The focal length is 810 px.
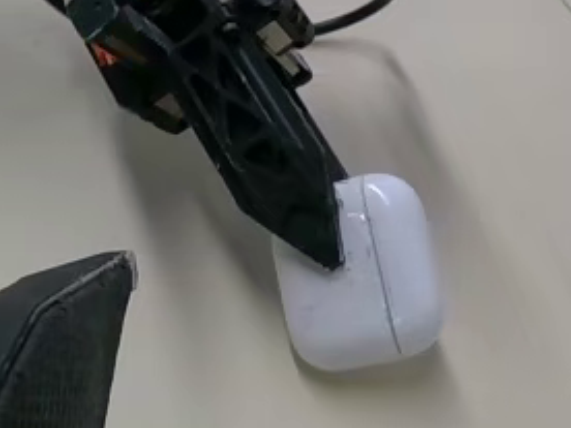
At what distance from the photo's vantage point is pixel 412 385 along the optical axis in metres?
0.233

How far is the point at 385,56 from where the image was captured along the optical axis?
35.4cm

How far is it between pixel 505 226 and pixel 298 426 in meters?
0.114

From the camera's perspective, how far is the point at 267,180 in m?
0.221

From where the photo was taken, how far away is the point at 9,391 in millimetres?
70

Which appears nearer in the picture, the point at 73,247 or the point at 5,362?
the point at 5,362

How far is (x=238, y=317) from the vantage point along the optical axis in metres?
0.245

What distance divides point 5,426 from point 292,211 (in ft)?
0.510

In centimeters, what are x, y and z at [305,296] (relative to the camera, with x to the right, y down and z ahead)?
(0.6, 2.3, 22.6)

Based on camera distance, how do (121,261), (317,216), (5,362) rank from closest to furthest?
(5,362) < (121,261) < (317,216)

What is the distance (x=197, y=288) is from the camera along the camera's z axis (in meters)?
0.251

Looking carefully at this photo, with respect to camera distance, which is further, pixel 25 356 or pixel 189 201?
pixel 189 201

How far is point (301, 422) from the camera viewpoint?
22.1 centimetres

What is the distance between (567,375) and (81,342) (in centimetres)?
19.1

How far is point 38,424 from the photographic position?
7.6cm

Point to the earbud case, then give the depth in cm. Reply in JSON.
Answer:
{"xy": [361, 267], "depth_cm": 22.3}

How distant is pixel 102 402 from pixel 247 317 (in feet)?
0.490

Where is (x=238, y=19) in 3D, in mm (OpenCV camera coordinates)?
(-13, -54, 226)
